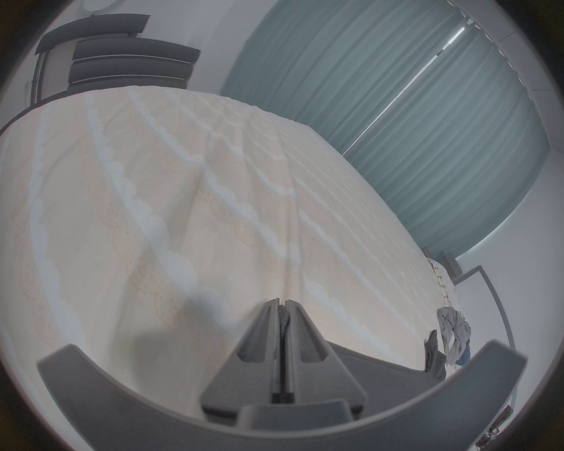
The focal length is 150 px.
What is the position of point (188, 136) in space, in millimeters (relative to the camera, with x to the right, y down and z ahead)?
(-120, -115, 161)

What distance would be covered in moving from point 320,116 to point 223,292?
156.6 centimetres

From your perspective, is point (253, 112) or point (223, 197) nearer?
point (223, 197)

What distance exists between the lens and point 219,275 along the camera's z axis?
95 mm

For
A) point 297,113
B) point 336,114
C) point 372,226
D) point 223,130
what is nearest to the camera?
point 223,130

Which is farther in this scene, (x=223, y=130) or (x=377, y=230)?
(x=377, y=230)

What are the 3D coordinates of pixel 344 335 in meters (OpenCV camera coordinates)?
(0.061, 0.106, 0.120)

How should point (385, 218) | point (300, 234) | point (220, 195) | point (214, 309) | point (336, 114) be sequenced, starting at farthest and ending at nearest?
point (336, 114)
point (385, 218)
point (300, 234)
point (220, 195)
point (214, 309)

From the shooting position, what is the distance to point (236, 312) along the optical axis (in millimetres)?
87

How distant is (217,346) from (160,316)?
3.6 cm

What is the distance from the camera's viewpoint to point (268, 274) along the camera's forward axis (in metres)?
0.117

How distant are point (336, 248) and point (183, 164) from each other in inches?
8.09

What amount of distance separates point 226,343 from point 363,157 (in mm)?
1499

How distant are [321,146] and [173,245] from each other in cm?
74.5

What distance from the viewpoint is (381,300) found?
7.50 inches

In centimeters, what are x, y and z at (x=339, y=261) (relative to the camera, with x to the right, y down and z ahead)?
(7.4, 4.5, 18.4)

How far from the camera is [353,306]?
0.150 m

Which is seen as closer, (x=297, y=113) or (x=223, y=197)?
(x=223, y=197)

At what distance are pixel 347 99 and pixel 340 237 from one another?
1.444 m

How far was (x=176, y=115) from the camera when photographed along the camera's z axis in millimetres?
175

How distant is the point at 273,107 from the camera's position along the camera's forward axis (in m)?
1.350

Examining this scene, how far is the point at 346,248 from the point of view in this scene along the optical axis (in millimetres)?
213

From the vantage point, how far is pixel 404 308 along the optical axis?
225 mm
